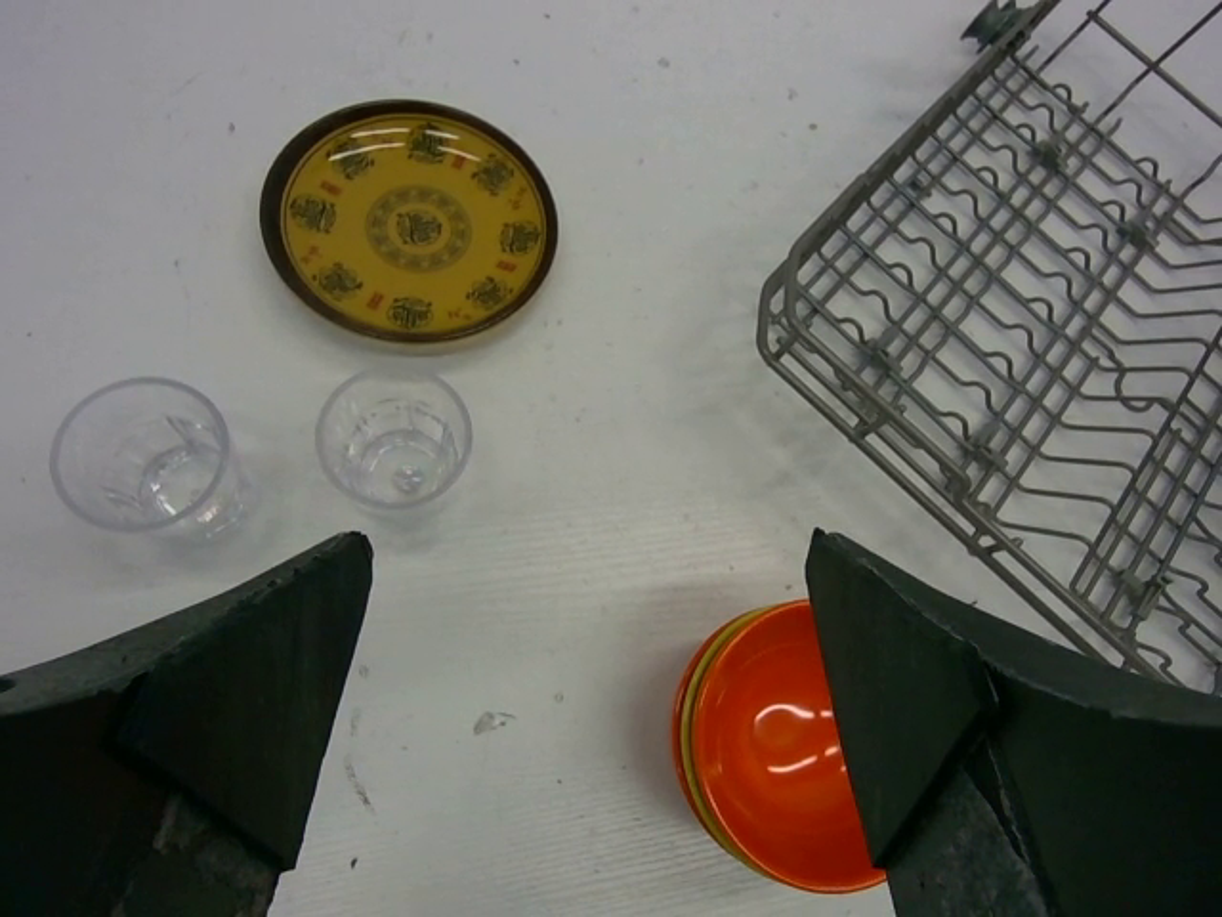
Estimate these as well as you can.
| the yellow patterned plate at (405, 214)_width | 0.15 meters |
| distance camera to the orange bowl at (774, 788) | 0.31 meters |
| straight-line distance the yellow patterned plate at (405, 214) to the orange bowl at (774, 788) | 0.34 meters |
